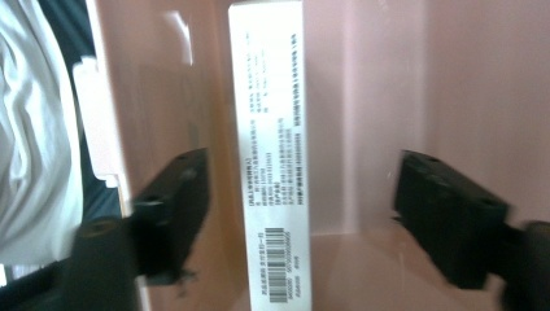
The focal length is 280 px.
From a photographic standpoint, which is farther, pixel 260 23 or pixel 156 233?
pixel 260 23

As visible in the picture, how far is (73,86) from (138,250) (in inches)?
8.80

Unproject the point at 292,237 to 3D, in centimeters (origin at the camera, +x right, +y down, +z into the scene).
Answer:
(0.8, 3.5, 12.2)

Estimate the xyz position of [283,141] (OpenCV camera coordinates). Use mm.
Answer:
(4, -6, 115)

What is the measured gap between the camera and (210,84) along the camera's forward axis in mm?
186

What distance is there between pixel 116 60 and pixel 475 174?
0.23 m

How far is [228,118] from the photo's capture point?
202mm

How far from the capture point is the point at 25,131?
0.725 ft

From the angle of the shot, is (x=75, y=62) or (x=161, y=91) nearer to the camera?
(x=161, y=91)

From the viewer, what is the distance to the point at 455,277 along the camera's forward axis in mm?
73

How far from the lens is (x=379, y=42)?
18.8 cm

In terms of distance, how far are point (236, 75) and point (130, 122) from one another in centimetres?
4.3

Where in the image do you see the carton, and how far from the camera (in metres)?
(276,148), 0.116 metres

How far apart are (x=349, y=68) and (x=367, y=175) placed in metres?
0.08

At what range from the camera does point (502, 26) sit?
0.18 metres

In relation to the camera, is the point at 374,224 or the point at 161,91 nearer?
the point at 161,91

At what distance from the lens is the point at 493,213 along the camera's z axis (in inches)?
2.57

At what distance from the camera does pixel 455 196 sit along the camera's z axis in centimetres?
7.2
